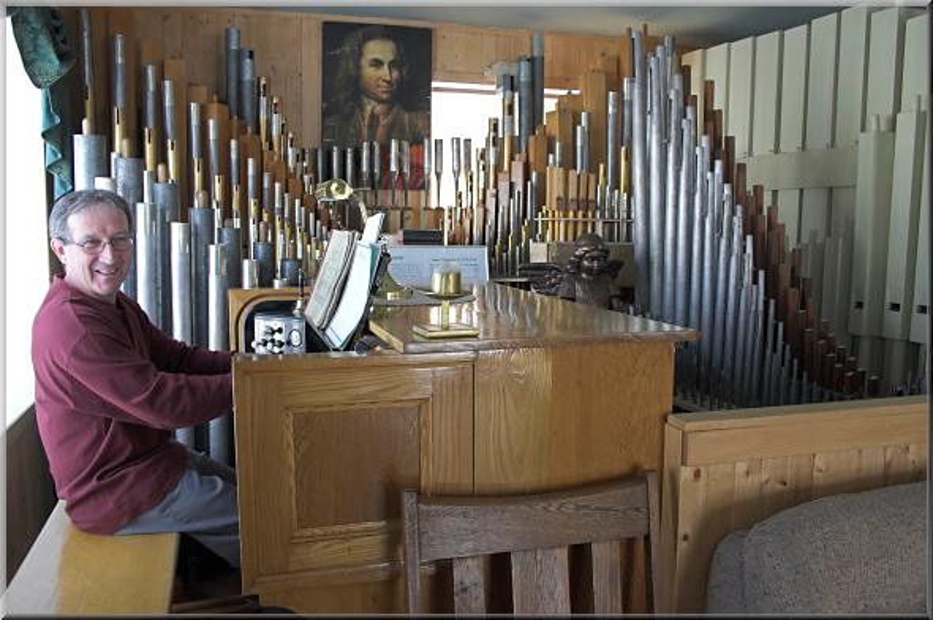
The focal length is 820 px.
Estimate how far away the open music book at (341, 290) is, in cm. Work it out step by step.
Opposite edges: (375, 213), (326, 349)
Physical size ≈ 36.7 cm
Size in pixels = √((375 - 326)² + (349 - 213)²) = 145 px
Depth = focal length × physical size / size in pixels = 820 × 36.7 / 145 = 207.5 cm
